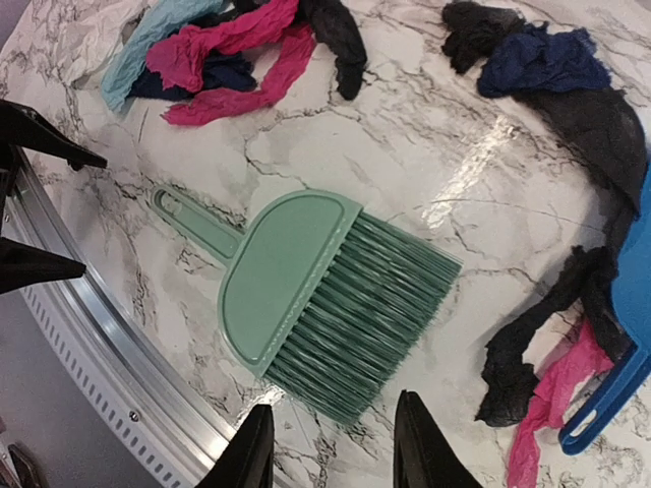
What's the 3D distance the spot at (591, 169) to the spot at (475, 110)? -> About 7.8 cm apart.
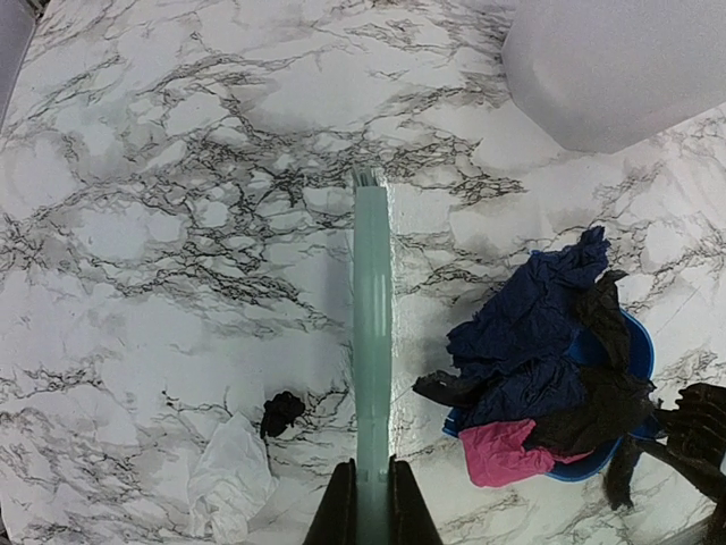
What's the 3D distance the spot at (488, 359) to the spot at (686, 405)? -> About 11.8 cm apart.
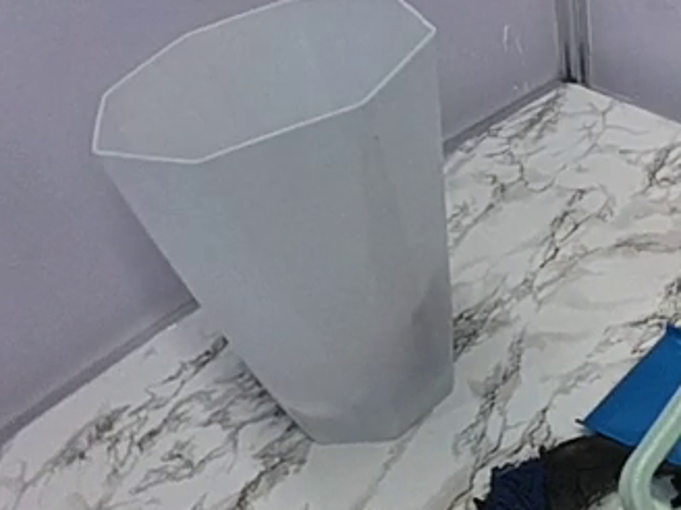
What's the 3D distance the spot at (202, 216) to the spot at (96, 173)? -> About 31.2 cm apart.
